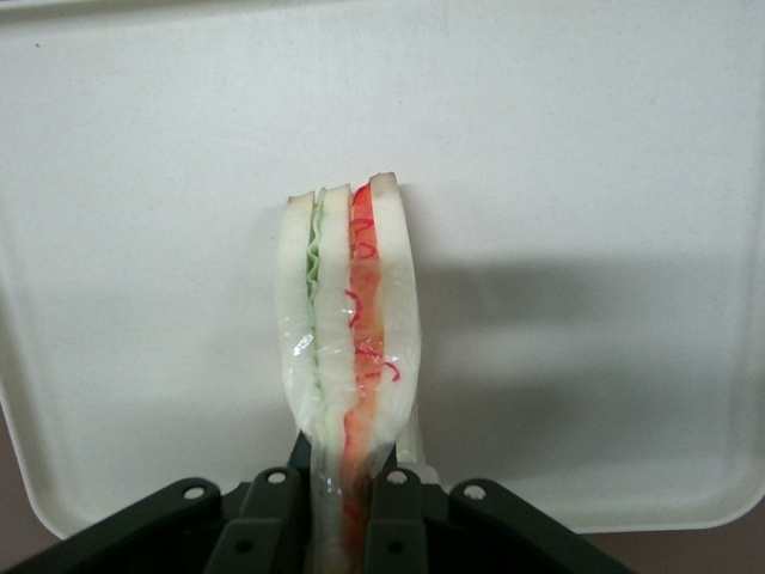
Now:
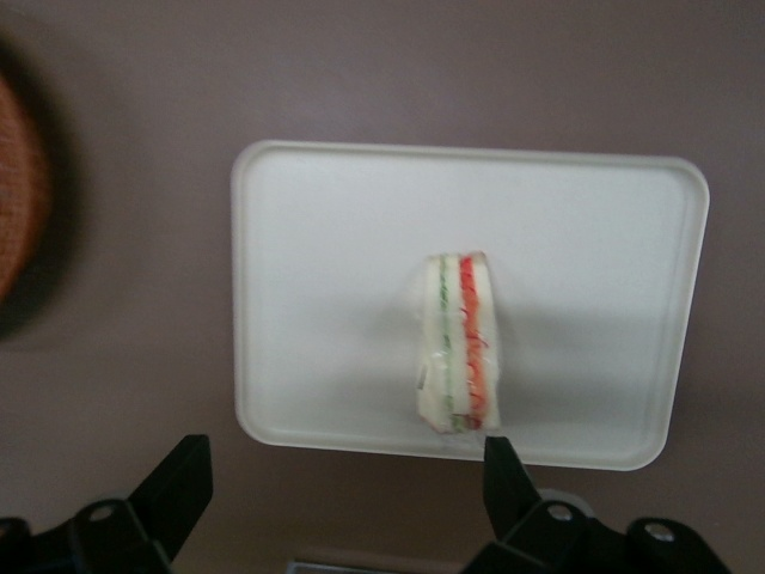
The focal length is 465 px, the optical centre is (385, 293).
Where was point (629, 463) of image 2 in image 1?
[705, 514]
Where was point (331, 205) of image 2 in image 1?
[102, 128]
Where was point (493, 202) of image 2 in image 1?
[395, 74]
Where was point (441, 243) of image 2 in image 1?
[319, 166]
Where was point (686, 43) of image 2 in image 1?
out of view
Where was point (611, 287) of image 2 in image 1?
[642, 205]
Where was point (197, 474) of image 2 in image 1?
on the gripper
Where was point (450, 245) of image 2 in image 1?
[334, 169]
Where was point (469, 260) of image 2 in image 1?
[367, 192]
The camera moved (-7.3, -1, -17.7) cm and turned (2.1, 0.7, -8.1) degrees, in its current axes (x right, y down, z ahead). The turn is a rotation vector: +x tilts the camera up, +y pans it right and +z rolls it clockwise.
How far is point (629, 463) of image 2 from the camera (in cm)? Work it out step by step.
Match in image 1: (705, 514)
Lens distortion: small
Without the rotation = (705, 514) rotated by (-2.1, -0.7, 8.1) degrees = (667, 577)
Shift in y = 577 - 463 = 114 px
Pixels from centre = 577 - 293 = 284 px
Depth = (focal length * move down - pixels from centre * move ahead) / shift = (465 * (-1) - 284 * (-17.7)) / 114 = (-465 - (-5026.8)) / 114 = 4561.8 / 114 = 40.0 cm
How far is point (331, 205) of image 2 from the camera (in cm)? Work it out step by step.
Match in image 1: (102, 128)
Lens distortion: small
Without the rotation = (102, 128) rotated by (-2.1, -0.7, 8.1) degrees = (123, 108)
Shift in x = 123 - 331 = -208 px
Pixels from centre = 123 - 385 = -262 px
Depth = (focal length * move right - pixels from centre * move ahead) / shift = (465 * (-7.3) - (-262) * (-17.7)) / (-208) = (-3394.5 - 4637.4) / (-208) = -8031.9 / (-208) = 38.6 cm
